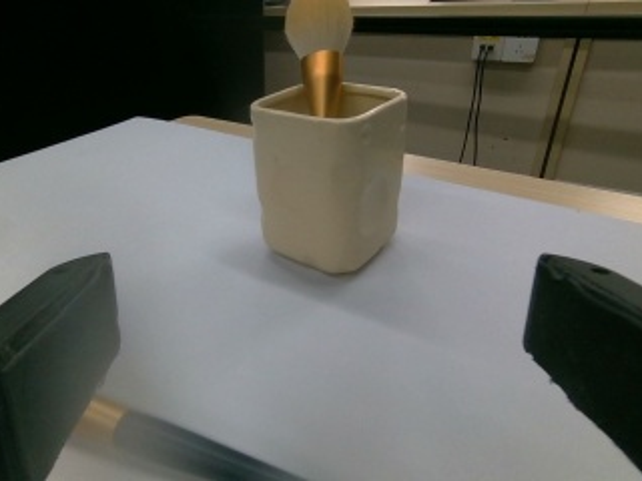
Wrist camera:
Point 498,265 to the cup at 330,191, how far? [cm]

approx. 13.2 centimetres

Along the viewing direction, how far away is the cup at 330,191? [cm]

approx. 25.9 centimetres

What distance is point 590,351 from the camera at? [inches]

approx. 3.1 inches

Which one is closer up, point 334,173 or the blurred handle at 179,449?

the blurred handle at 179,449

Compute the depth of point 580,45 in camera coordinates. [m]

approx. 1.237 metres

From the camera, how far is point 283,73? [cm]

approx. 165.1 centimetres

